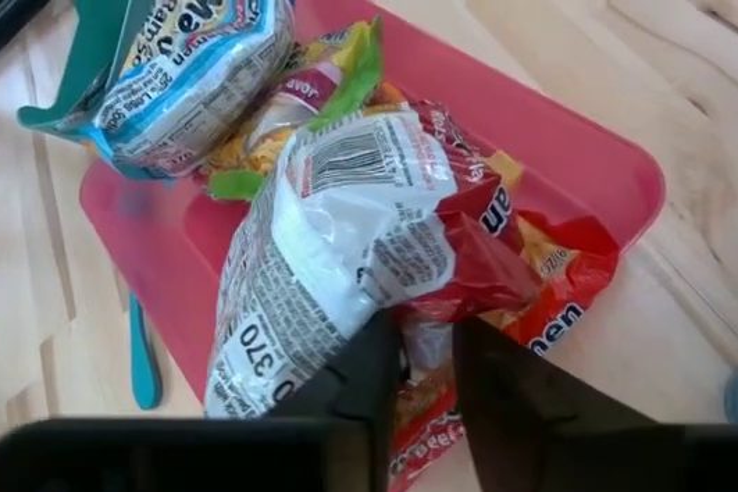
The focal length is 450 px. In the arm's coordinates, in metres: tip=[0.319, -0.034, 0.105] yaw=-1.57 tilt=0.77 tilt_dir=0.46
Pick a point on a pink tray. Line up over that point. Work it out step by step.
Pink tray: at (594, 175)
Spot straight below the gripper: (429, 330)
Error right in the image ≈ 0.045 m
Error up in the image ≈ 0.058 m
Image right, in the arm's axes = (cos(yaw), sin(yaw)) = (cos(-1.57), sin(-1.57)) = (0.001, -1.000)
Image up, in the arm's axes = (-sin(yaw), cos(yaw)) = (1.000, 0.001)
Move = error right * image right + error up * image up = 0.045 * (0.001, -1.000) + 0.058 * (1.000, 0.001) = (0.058, -0.045) m
Target = tip + move = (0.319, -0.034) + (0.058, -0.045) = (0.377, -0.079) m
Length of the move = sqrt(0.058^2 + (-0.045)^2) = 0.073 m
Lined up already (within 0.02 m)? 0.073 >= 0.02, so no
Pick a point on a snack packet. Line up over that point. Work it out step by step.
Snack packet: at (334, 68)
Spot straight below the gripper: (429, 330)
Error right in the image ≈ -0.051 m
Error up in the image ≈ 0.121 m
Image right, in the arm's axes = (cos(yaw), sin(yaw)) = (cos(-1.57), sin(-1.57)) = (0.001, -1.000)
Image up, in the arm's axes = (-sin(yaw), cos(yaw)) = (1.000, 0.001)
Move = error right * image right + error up * image up = -0.051 * (0.001, -1.000) + 0.121 * (1.000, 0.001) = (0.121, 0.051) m
Target = tip + move = (0.319, -0.034) + (0.121, 0.051) = (0.440, 0.017) m
Length of the move = sqrt(0.121^2 + 0.051^2) = 0.131 m
Lined up already (within 0.02 m)? 0.131 >= 0.02, so no
